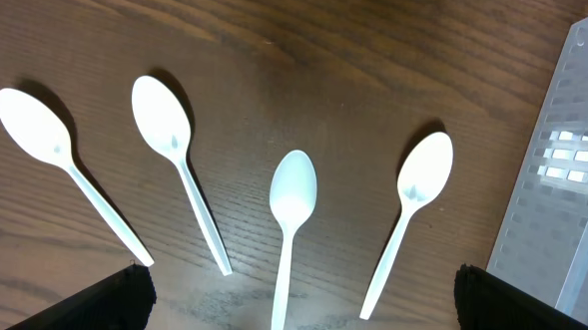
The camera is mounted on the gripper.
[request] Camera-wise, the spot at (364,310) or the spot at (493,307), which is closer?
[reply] The spot at (493,307)
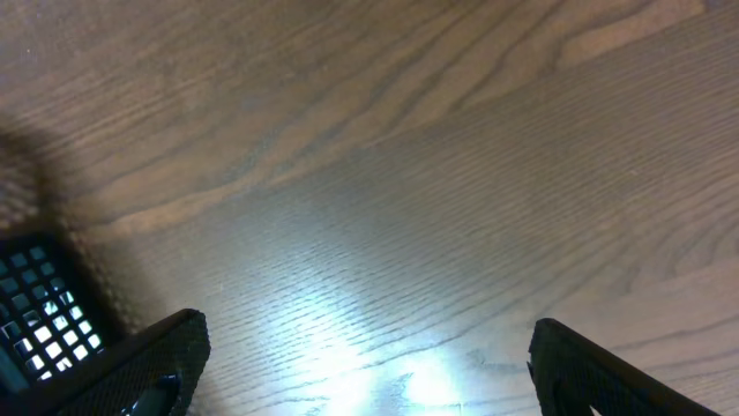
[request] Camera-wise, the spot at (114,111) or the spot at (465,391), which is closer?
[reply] The spot at (114,111)
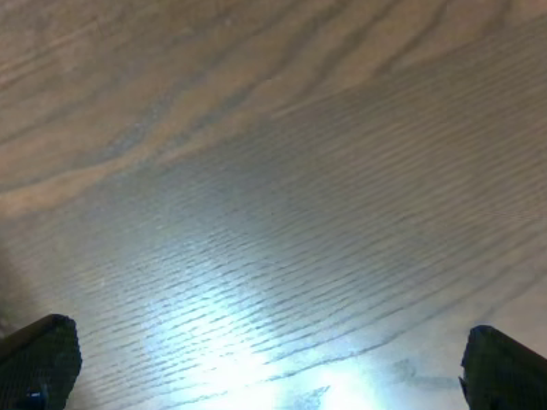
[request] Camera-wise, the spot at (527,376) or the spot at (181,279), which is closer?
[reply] The spot at (527,376)
